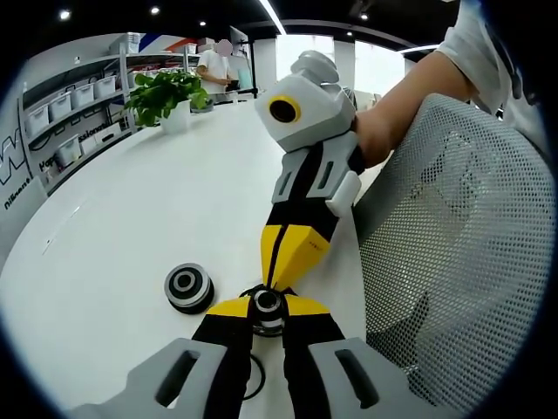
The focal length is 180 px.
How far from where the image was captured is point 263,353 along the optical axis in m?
0.105

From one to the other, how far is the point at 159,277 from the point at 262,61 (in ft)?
17.614

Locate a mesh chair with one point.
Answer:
(452, 262)

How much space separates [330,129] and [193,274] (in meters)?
0.163

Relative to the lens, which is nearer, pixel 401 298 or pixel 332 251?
pixel 401 298

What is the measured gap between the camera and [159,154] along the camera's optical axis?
0.439 meters

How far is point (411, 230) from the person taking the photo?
0.490 ft

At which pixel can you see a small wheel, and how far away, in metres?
(266, 303), 0.120 metres

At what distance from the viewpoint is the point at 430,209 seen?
13.3 cm

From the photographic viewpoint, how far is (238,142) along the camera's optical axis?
43.7cm

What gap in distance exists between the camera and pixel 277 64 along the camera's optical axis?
3.760 metres

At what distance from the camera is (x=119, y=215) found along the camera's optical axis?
230 mm

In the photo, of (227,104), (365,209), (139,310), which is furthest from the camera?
(227,104)

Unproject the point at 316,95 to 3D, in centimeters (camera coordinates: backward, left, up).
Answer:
(-11.7, -3.1, 8.8)

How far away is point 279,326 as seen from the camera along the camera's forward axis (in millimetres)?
111

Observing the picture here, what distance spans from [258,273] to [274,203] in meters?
0.065

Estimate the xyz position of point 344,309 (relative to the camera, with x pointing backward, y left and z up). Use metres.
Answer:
(-0.129, -0.057, -0.080)

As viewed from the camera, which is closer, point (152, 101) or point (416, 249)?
point (416, 249)

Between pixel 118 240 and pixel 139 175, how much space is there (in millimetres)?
221
